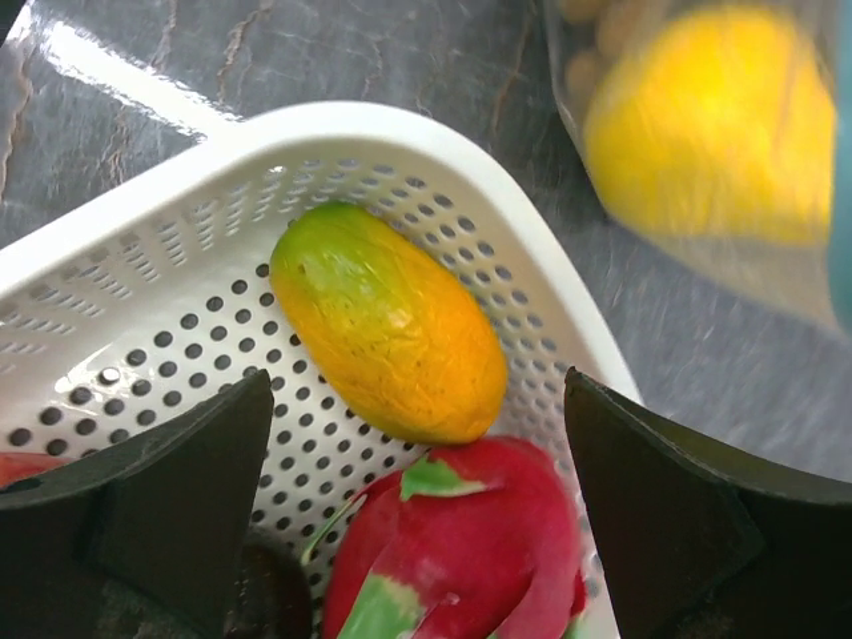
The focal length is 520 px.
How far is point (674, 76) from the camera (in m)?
0.154
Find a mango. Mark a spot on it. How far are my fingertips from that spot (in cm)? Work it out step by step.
Where the fingertips would meet: pixel (416, 393), depth ≈ 14.9 cm
Mango: pixel (397, 336), depth ≈ 17.8 cm
Forward = object depth - fingertip depth = 17.8 - 14.9 = 2.9 cm
Right of the fingertips ≈ -0.7 cm
Down from the fingertips ≈ -1.5 cm
Straight-line distance = √(forward² + right² + down²) = √(2.9² + (-0.7)² + (-1.5)²) = 3.3 cm
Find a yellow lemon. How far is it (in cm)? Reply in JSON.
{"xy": [708, 132], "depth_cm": 15.0}
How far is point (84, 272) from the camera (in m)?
0.137
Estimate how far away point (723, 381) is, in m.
0.343
